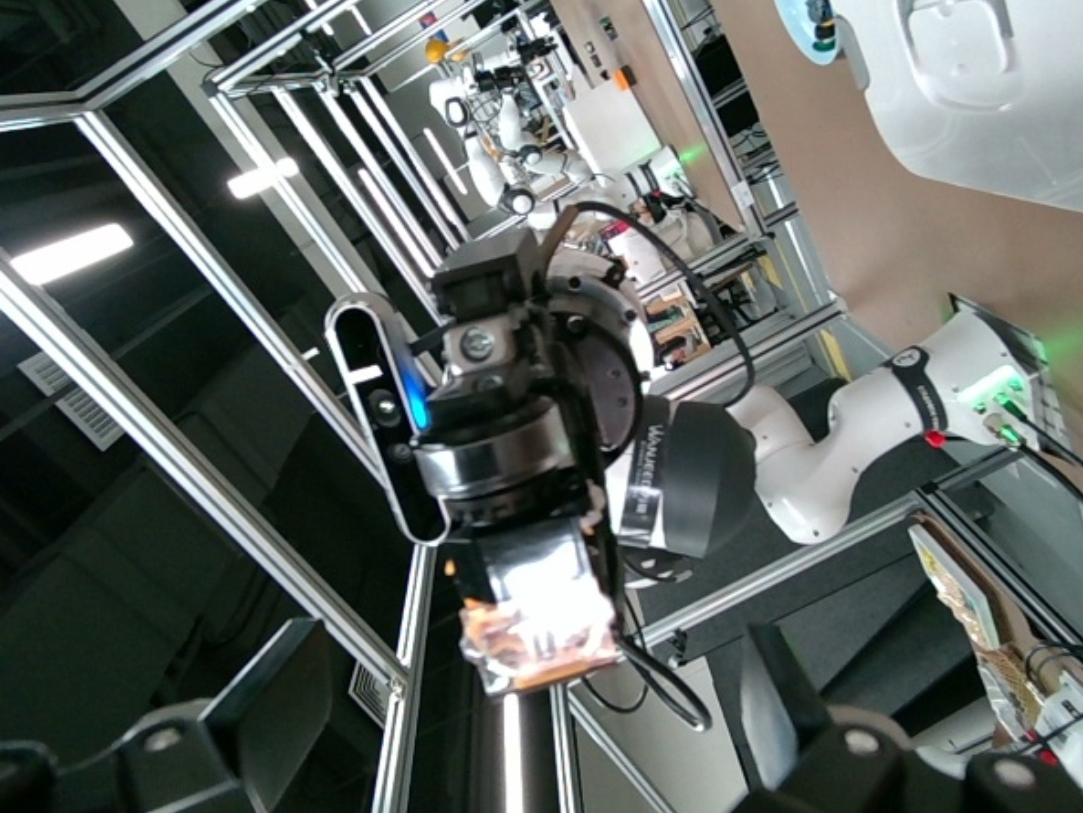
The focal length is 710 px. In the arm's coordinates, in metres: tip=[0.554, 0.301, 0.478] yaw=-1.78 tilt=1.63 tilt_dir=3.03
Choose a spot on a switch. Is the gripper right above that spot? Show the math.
Switch: at (541, 627)
Spot straight below the gripper: right of the image
Offset right in the image ≈ 0.042 m, after correcting for the viewing angle (in raw pixels, the point is left of the landing spot)
Offset up in the image ≈ -0.088 m
Image right, in the arm's axes = (cos(yaw), sin(yaw)) = (cos(-1.78), sin(-1.78)) = (-0.208, -0.978)
Image up, in the arm's axes = (-sin(yaw), cos(yaw)) = (0.978, -0.208)
Move = offset right × image right + offset up × image up = 0.042 × (-0.208, -0.978) + (-0.088) × (0.978, -0.208) = (-0.095, -0.023) m
New position = tip + move = (0.554, 0.301) + (-0.095, -0.023) = (0.459, 0.278) m
Length of the move = √((-0.095)² + (-0.023)²) = 0.098 m
Lined up (within 0.02 m)? 0.098 ≥ 0.02, so no
